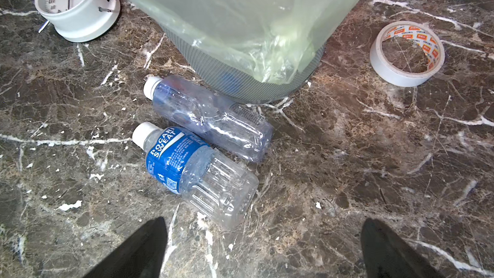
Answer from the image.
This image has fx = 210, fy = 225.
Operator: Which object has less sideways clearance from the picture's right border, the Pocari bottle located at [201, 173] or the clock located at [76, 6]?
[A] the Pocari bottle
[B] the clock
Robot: A
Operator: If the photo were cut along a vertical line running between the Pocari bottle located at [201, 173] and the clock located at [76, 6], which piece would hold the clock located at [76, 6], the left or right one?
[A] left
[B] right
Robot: A
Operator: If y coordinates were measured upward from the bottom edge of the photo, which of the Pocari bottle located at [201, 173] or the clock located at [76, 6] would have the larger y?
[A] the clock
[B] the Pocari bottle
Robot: A
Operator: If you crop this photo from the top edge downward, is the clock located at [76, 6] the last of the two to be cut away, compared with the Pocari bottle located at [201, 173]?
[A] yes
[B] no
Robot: B
